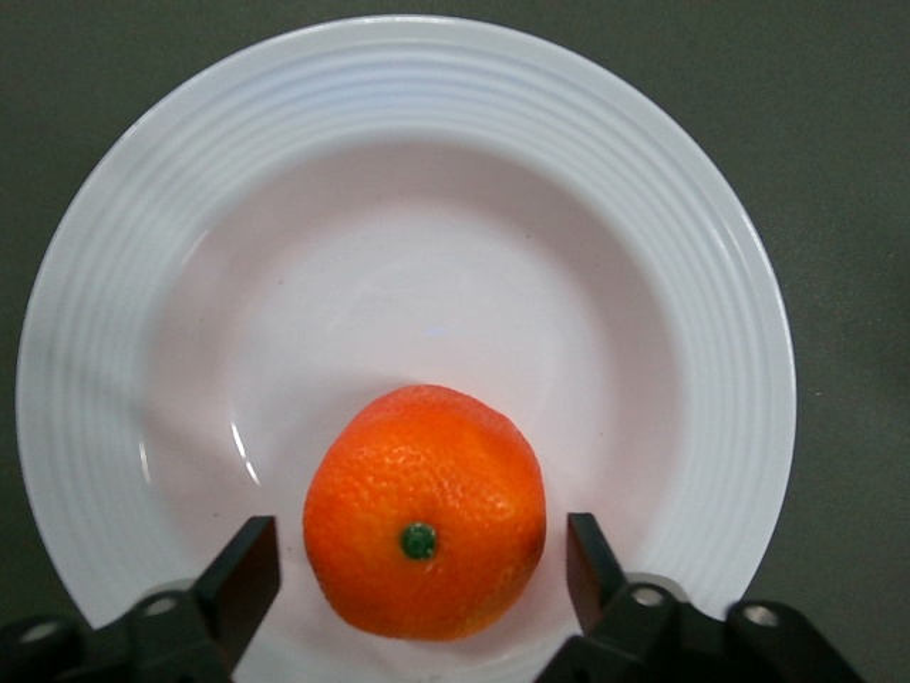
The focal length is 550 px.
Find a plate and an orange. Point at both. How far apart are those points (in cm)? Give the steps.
Plate: at (128, 283), depth: about 15.4 cm
Orange: at (424, 510), depth: about 13.2 cm
Gap across the image: about 10.2 cm
Depth gap = 15.4 - 13.2 = 2.2 cm
Straight-line distance = sqrt(gap across the image^2 + depth gap^2) = sqrt(10.2^2 + 2.2^2) = 10.4 cm
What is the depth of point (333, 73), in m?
0.149
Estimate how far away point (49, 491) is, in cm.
15.4
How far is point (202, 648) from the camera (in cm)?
8.8
